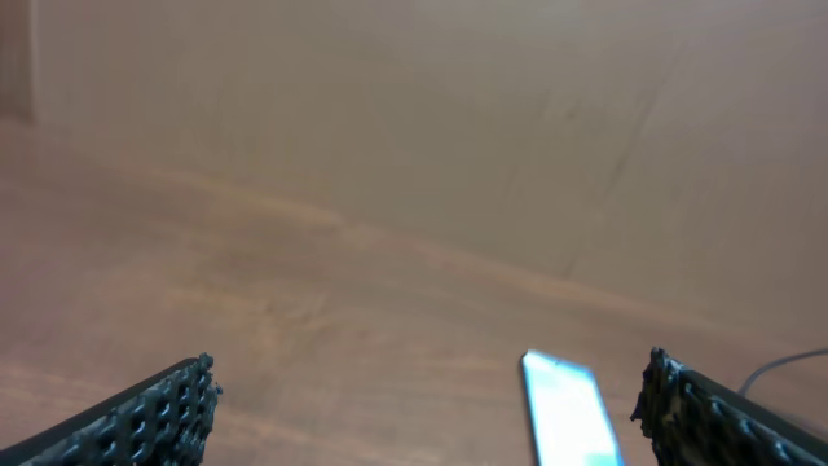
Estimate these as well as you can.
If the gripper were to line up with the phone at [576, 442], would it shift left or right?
right

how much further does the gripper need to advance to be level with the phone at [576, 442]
167 millimeters

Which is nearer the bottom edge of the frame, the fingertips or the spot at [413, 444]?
the spot at [413, 444]

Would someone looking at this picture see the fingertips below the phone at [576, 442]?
no

